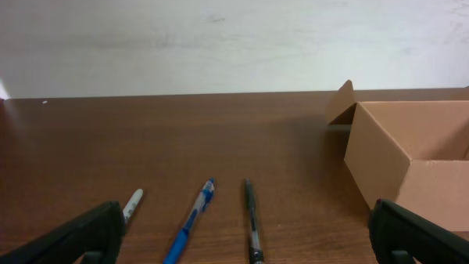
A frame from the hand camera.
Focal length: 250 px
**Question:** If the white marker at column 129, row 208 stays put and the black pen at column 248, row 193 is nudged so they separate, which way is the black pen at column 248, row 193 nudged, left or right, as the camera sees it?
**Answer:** Right.

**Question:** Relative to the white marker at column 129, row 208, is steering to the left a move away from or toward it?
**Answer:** Toward.

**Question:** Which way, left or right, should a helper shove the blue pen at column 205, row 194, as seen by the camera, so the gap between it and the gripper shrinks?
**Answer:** Right.

